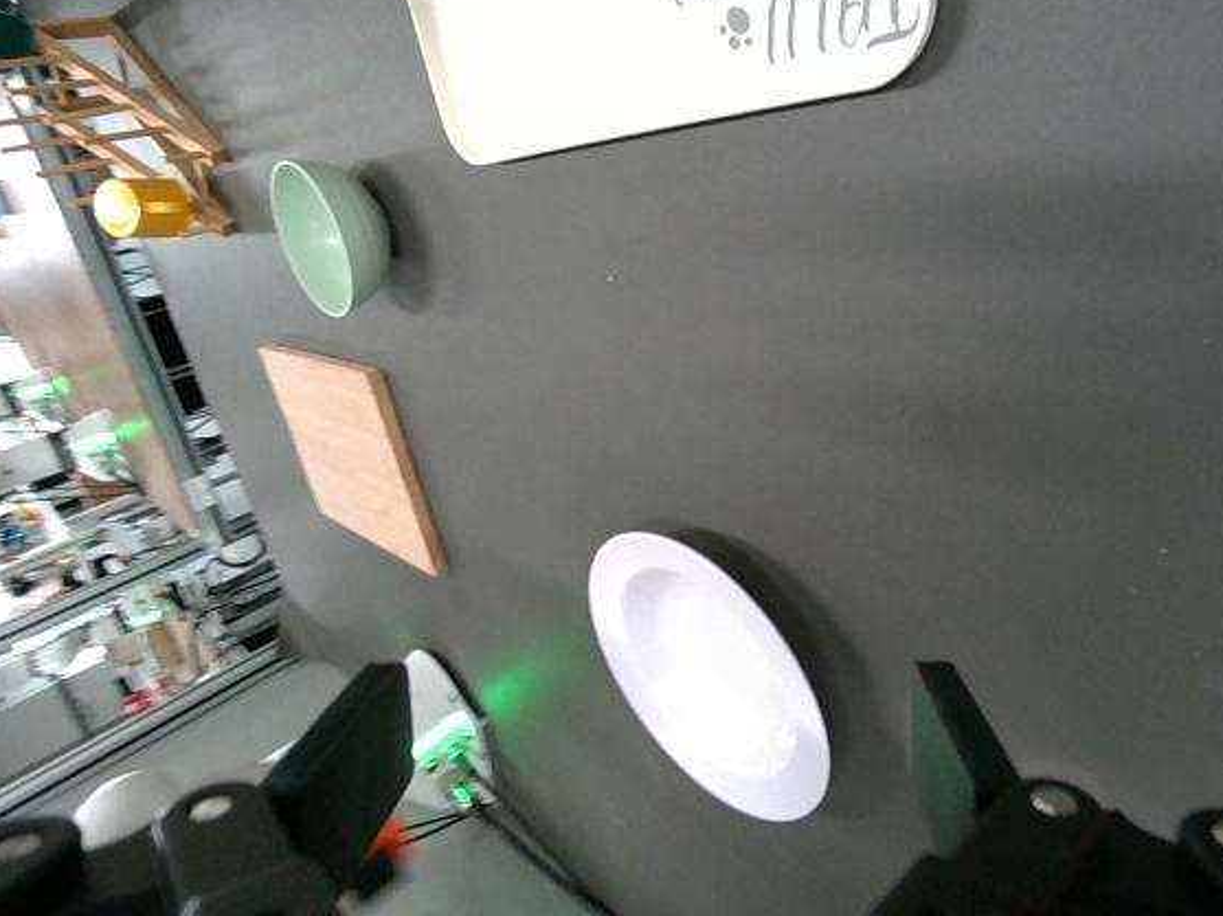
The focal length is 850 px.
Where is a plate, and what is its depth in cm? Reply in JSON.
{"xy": [705, 673], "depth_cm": 61.0}
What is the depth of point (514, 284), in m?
0.61
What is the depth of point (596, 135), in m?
0.49
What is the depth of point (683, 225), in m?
0.47
